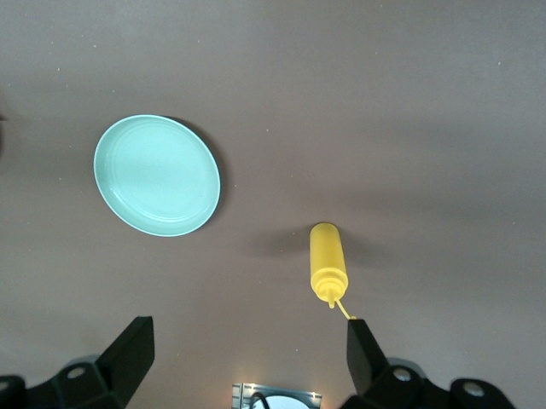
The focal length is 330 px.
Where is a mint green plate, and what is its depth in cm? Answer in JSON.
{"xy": [156, 172], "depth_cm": 52.2}
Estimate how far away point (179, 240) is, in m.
0.578
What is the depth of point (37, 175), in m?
0.550
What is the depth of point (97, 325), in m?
0.681
